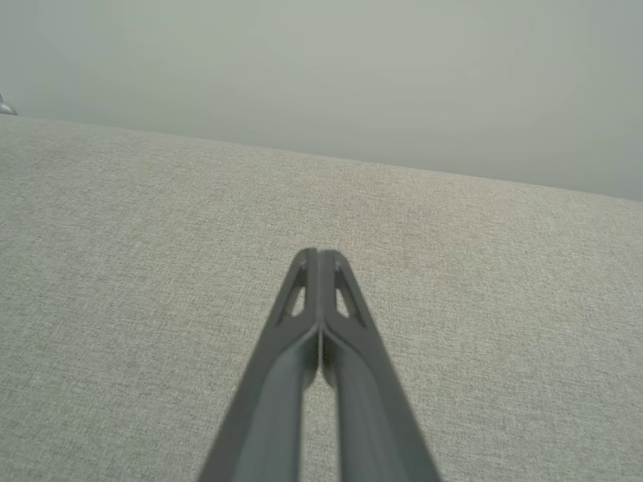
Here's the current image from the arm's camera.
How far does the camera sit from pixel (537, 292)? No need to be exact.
0.32 metres.
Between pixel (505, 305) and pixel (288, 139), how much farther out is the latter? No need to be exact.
0.39 metres.
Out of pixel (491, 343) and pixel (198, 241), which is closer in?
Pixel (491, 343).
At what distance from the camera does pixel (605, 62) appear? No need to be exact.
0.53 metres.
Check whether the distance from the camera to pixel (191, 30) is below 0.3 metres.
No.
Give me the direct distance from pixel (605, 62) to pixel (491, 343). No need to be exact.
0.46 metres.
